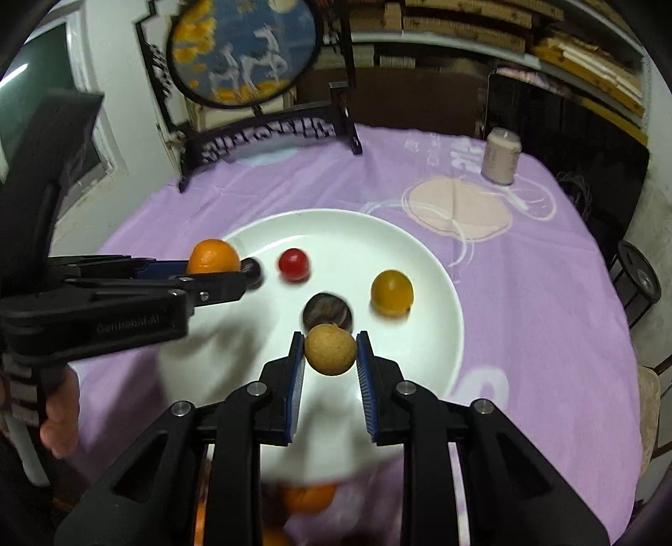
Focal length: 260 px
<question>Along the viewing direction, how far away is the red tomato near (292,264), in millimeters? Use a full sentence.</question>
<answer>The red tomato near (292,264) is at a depth of 235 millimeters.</answer>
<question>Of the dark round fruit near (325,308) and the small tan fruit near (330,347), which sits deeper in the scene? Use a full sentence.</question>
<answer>When the dark round fruit near (325,308) and the small tan fruit near (330,347) are compared by camera distance, the farther is the dark round fruit.</answer>
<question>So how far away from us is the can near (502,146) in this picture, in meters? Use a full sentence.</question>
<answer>Looking through the camera, the can near (502,146) is about 0.319 meters away.</answer>
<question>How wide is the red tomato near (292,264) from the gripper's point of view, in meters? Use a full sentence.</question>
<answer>A grasp on the red tomato near (292,264) requires a jaw opening of about 0.029 meters.</answer>
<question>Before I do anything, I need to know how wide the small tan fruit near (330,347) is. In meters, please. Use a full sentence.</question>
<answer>The estimated width of the small tan fruit near (330,347) is 0.023 meters.</answer>
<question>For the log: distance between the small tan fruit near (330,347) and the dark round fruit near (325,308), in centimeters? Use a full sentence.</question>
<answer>A string stretched from the small tan fruit near (330,347) to the dark round fruit near (325,308) would measure 9.4 centimeters.</answer>
